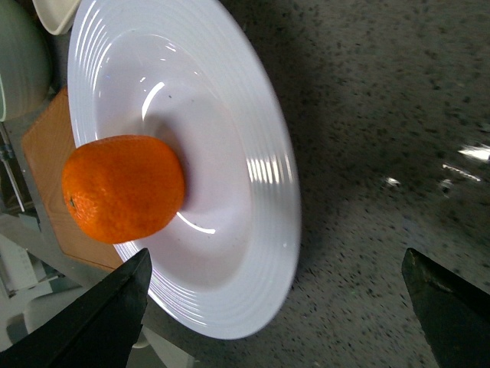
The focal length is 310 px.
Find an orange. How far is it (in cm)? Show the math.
Location: (123, 185)
Opposite edges: (64, 201), (183, 174)
Apparent span = sqrt((183 - 64)**2 + (201 - 174)**2) = 122 px
True span ~ 7.2 cm
Depth = focal length * true span / apparent span = 310 * 7.2 / 122 = 18.3 cm
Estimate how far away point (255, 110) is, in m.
0.117
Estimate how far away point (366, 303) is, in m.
0.148
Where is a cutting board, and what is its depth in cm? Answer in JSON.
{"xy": [48, 143], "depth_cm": 39.3}
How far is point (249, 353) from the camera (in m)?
0.230
